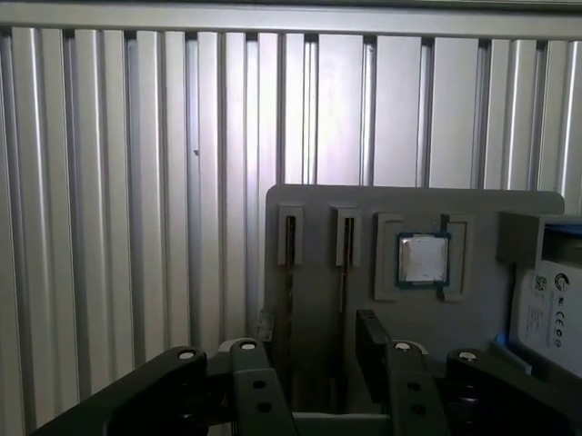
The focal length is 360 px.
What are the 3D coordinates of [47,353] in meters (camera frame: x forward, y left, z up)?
(0.253, 0.173, -0.094)

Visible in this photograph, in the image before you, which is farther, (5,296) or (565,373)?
(5,296)

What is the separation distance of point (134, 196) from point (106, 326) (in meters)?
0.094

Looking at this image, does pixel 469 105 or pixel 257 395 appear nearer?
pixel 257 395

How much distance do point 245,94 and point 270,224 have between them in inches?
3.49

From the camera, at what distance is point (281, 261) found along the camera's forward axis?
0.220 meters

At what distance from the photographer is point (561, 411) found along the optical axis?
79 mm

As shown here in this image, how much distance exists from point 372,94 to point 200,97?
115 millimetres

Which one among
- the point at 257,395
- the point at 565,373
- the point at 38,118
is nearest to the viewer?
the point at 257,395

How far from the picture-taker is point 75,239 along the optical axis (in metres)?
0.246

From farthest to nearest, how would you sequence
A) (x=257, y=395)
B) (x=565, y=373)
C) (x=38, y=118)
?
(x=38, y=118), (x=565, y=373), (x=257, y=395)

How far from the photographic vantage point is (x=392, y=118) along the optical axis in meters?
0.243

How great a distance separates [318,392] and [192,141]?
19.4 cm

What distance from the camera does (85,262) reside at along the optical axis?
0.247 meters

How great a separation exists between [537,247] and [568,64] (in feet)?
0.445

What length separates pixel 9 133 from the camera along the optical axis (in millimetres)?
237

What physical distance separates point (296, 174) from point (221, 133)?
0.057 metres

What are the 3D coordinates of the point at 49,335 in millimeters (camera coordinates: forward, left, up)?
(251, 171, -80)

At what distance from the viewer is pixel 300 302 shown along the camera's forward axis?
244mm

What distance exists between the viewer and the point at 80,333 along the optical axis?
0.252m

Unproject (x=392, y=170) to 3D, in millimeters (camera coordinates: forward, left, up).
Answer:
(246, -69, 36)

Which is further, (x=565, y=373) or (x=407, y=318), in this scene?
(x=407, y=318)

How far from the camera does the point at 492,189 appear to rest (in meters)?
0.244
